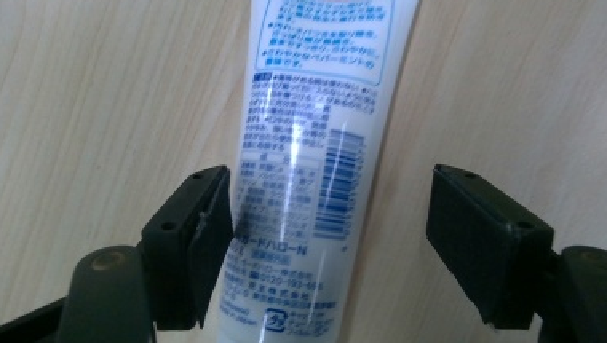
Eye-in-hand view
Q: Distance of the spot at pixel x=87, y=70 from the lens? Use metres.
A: 0.144
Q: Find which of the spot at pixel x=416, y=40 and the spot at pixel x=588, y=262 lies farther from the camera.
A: spot at pixel x=416, y=40
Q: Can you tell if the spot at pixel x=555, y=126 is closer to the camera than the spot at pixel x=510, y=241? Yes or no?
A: No
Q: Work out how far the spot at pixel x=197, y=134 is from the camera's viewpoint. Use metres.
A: 0.140
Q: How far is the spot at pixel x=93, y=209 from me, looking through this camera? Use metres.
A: 0.147
